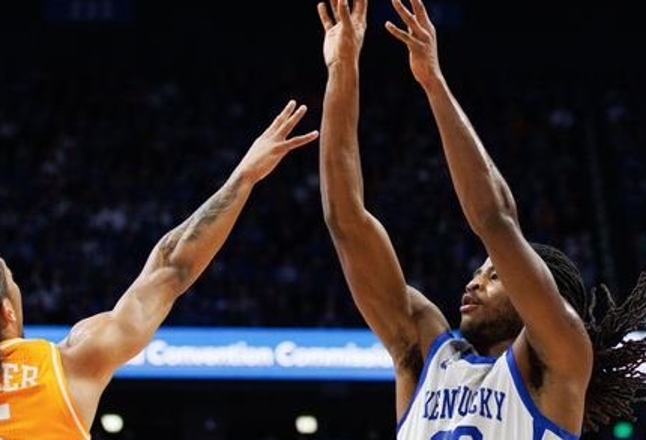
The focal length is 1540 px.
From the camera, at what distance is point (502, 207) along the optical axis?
434cm

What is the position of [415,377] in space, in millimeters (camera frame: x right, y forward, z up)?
(280, 4651, -478)

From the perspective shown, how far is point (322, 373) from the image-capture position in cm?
2097

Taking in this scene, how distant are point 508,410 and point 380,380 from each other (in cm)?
1674

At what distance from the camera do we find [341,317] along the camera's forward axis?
21667 mm

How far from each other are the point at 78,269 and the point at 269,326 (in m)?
3.46

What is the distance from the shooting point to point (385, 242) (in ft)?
15.9

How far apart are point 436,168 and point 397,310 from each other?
20732 millimetres

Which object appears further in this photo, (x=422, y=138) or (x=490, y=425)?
(x=422, y=138)

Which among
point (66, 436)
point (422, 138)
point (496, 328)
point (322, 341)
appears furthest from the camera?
point (422, 138)

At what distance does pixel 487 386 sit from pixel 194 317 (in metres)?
17.6

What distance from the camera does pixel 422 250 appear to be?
2306 cm

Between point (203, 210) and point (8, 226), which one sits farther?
point (8, 226)

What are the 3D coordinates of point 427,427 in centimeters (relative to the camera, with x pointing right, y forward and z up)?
(30, 446, -60)

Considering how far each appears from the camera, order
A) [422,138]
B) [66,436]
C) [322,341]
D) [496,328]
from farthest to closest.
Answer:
[422,138], [322,341], [496,328], [66,436]

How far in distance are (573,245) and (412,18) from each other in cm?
1908

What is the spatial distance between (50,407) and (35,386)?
67mm

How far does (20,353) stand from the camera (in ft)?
13.0

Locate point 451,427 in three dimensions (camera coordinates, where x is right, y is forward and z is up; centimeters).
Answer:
(37, 441, -60)

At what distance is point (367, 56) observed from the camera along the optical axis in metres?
28.2

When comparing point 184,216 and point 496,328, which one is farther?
point 184,216

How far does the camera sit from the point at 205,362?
21.0 metres

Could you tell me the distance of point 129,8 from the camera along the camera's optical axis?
28147 mm
